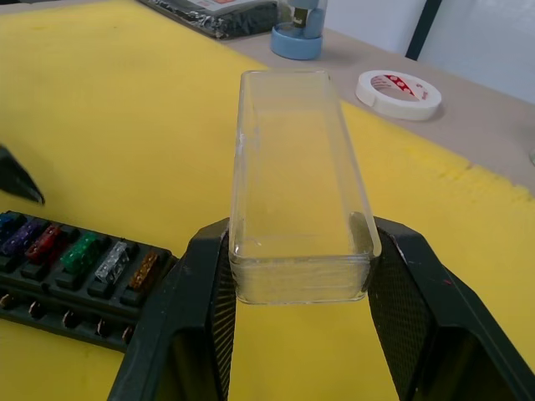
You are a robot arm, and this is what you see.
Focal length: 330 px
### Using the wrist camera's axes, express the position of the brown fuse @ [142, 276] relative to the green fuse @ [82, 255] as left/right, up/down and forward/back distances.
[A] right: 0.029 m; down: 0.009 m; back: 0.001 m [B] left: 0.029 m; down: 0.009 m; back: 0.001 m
A

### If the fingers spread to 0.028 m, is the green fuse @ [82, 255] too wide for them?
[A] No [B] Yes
A

